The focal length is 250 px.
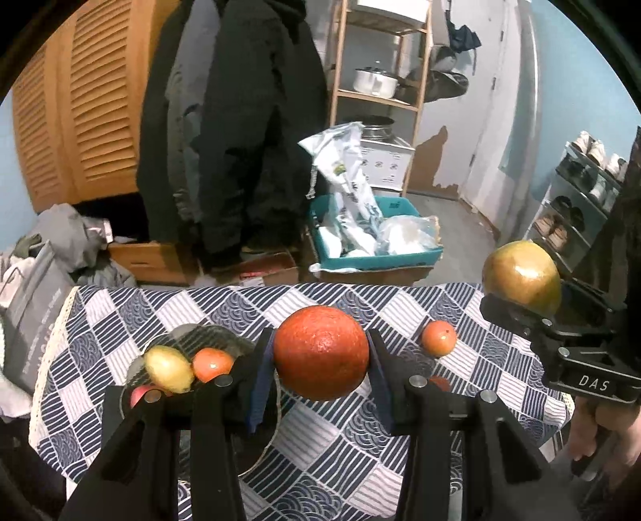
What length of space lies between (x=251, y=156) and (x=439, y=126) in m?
1.502

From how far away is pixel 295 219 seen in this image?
67.7 cm

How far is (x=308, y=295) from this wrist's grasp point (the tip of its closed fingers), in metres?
0.304

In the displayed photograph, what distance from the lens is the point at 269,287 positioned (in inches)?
17.51

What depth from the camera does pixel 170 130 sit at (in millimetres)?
408

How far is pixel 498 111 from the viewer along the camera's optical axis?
1126mm

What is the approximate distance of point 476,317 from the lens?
0.459 m

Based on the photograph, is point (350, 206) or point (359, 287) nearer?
point (359, 287)

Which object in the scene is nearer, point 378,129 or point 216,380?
point 216,380

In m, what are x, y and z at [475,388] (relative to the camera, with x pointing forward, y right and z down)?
(0.349, 0.290, 0.218)

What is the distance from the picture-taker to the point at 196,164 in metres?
0.462

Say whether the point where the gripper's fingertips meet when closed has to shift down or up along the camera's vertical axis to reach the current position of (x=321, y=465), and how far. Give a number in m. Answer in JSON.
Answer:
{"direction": "down", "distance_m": 0.210}

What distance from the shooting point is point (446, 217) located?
1.551m

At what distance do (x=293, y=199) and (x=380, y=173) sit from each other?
13.27 inches

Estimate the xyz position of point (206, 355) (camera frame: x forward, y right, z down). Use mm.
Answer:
(302, -156, 118)

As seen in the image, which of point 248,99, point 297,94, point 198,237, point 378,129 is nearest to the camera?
point 248,99

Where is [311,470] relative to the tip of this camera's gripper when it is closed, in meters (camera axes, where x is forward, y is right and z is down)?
(0.102, -0.010, 0.215)

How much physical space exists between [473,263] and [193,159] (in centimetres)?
140.7

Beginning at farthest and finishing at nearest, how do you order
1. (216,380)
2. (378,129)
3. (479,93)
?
(479,93)
(378,129)
(216,380)

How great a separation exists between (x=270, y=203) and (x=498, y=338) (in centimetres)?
66.3

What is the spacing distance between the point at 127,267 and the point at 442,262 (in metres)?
1.475

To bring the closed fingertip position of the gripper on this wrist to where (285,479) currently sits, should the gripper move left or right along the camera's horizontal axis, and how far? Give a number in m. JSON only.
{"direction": "left", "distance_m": 0.043}

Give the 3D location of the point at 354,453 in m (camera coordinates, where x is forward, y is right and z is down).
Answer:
(0.258, 0.047, 0.243)

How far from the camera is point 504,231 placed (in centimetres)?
129.3

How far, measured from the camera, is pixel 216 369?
0.972 ft

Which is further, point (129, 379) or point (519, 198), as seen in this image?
point (519, 198)

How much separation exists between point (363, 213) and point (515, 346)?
50.1cm
